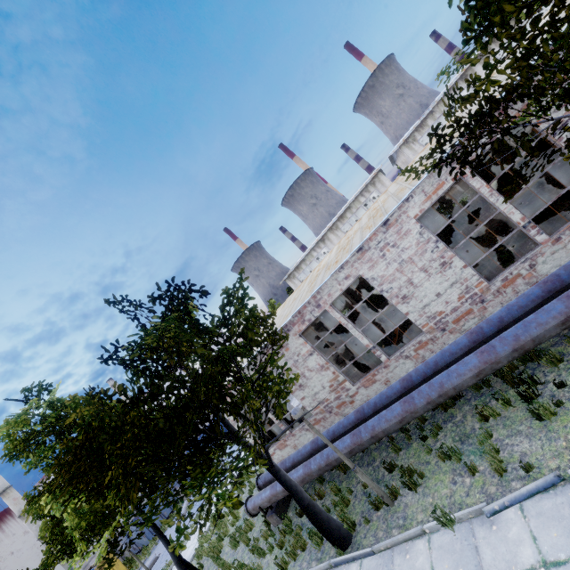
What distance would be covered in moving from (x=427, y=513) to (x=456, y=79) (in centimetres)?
3159

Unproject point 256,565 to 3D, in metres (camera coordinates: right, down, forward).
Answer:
(-0.95, 9.55, 9.69)

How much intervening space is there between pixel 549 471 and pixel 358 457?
6.05 m

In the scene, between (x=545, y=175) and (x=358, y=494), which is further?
(x=545, y=175)

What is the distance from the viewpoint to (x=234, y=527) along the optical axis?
1394 centimetres

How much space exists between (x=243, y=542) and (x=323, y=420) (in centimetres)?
566

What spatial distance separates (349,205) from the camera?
3103cm

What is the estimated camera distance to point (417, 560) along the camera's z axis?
5797 millimetres

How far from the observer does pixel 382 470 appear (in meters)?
8.55

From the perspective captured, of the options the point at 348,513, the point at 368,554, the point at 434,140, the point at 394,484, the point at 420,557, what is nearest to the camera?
the point at 420,557

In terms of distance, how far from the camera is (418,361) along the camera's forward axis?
10.6 metres

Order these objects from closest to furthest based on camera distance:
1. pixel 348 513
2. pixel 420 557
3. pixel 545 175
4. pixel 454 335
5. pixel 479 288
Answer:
pixel 420 557
pixel 348 513
pixel 479 288
pixel 454 335
pixel 545 175

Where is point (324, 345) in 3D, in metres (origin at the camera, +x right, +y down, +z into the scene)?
(3.57, 5.42, 25.70)

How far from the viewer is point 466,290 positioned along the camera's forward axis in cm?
941

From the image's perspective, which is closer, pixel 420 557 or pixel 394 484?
pixel 420 557

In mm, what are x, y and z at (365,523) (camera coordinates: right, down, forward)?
(2120, 6266, 7496)

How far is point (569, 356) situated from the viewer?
6.43m

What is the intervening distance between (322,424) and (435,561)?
25.0ft

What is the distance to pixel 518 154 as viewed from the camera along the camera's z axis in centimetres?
439

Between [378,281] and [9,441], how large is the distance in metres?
16.2

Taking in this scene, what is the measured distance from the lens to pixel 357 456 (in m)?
10.1

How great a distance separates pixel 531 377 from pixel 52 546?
15.9m
